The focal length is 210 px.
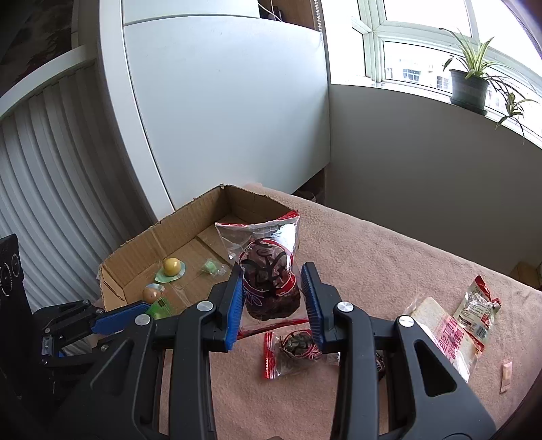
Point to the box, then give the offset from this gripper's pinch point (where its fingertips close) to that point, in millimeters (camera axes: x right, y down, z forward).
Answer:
(136, 261), offset (-211, 37, 137)

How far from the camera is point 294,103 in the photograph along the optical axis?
523mm

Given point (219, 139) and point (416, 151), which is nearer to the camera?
point (219, 139)

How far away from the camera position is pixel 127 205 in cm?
38.7

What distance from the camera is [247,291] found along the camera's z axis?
0.344 ft

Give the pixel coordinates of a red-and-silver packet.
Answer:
[479, 308]

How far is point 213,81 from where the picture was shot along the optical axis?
0.324 metres

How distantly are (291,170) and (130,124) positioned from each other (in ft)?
1.526

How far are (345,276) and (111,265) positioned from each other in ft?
1.090

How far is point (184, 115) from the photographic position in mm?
310

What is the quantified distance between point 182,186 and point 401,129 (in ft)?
2.145

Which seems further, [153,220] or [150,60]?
[153,220]

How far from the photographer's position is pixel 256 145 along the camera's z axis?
47.6cm

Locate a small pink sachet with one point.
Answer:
(505, 376)

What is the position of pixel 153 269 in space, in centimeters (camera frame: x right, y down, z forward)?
(-18.7, 8.9, 28.2)

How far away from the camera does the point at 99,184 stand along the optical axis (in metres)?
0.321

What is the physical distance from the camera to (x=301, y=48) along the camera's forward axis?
0.460 metres

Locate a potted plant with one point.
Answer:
(469, 85)

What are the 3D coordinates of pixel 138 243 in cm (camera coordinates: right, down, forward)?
(-20.1, 4.5, 26.6)

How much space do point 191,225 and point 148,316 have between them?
0.909 feet

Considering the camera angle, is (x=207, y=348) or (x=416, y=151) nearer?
(x=207, y=348)
